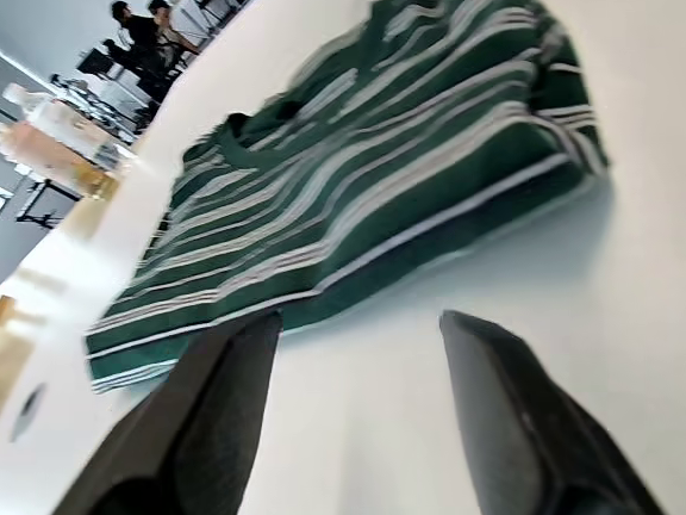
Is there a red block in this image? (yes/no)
no
